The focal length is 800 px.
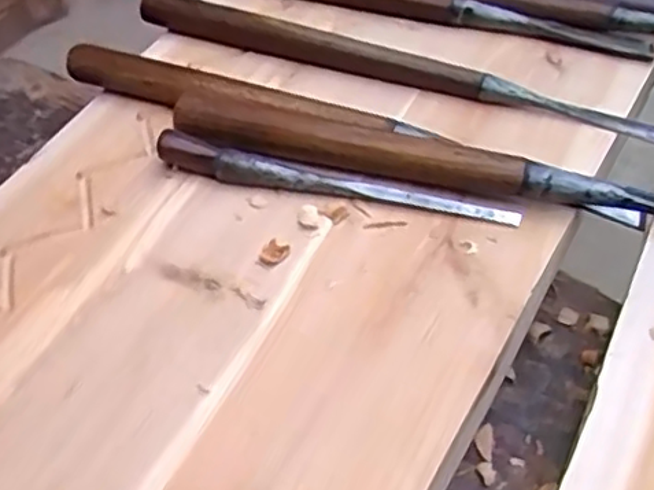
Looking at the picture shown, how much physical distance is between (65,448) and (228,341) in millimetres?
61

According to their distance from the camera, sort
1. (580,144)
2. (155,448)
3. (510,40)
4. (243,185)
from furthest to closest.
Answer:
(510,40) → (580,144) → (243,185) → (155,448)

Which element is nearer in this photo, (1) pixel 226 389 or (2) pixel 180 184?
(1) pixel 226 389

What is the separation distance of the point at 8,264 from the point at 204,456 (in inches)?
4.38

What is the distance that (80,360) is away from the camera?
0.888ft

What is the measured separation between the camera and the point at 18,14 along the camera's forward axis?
137.6 cm

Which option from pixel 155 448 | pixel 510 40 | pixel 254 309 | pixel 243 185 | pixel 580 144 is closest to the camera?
pixel 155 448

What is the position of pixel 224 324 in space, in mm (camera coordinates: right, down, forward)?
(-36, 28, 283)

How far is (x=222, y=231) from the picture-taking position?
310 millimetres

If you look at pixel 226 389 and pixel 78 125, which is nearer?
pixel 226 389

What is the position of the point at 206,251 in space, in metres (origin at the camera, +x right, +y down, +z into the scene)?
(-0.045, 0.002, 0.302)

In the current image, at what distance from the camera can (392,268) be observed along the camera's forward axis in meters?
0.297

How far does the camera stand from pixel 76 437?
9.99 inches

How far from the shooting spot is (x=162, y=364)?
268 mm

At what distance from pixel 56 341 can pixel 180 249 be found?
0.054 m

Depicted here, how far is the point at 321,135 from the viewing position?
329 mm

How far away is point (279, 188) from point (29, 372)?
11.5cm

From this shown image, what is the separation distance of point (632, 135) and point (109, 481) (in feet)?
0.847

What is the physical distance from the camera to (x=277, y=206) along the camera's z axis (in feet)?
1.047

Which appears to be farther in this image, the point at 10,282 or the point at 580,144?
the point at 580,144

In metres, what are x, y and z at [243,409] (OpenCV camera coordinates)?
(-0.027, 0.053, 0.259)

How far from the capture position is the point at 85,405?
26.0 cm

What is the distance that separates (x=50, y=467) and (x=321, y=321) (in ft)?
0.318
